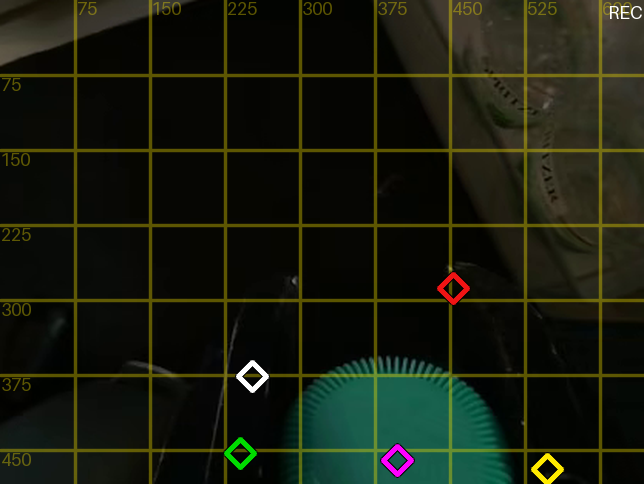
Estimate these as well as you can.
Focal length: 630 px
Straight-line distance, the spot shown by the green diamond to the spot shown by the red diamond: 1.8 in.
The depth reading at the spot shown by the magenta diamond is 2.8 in.
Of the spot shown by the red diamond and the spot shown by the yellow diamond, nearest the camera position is the spot shown by the yellow diamond.
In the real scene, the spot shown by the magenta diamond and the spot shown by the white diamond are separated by 0.8 in, point to point.
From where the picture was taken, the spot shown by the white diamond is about 3.1 in away.
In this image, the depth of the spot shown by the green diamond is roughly 2.8 in.
